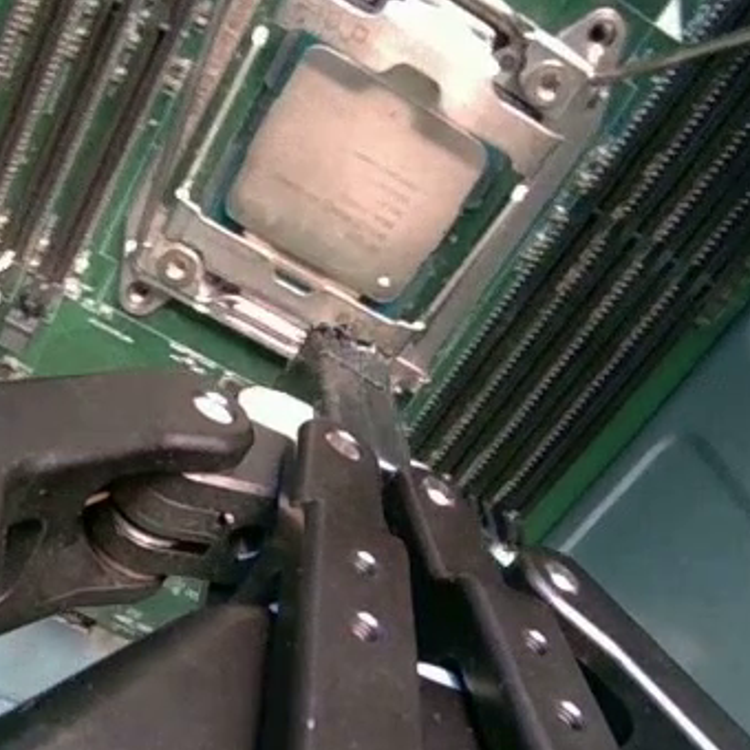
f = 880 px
The range from the camera to the chip at x=354, y=179 is 7.0 inches.
The chip at x=354, y=179 measures 1.7 inches across.
